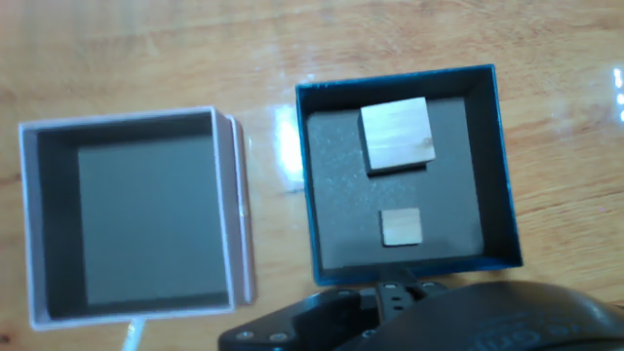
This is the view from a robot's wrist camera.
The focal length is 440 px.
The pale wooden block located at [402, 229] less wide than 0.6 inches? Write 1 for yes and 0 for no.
0
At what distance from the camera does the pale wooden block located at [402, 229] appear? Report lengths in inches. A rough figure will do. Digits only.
14
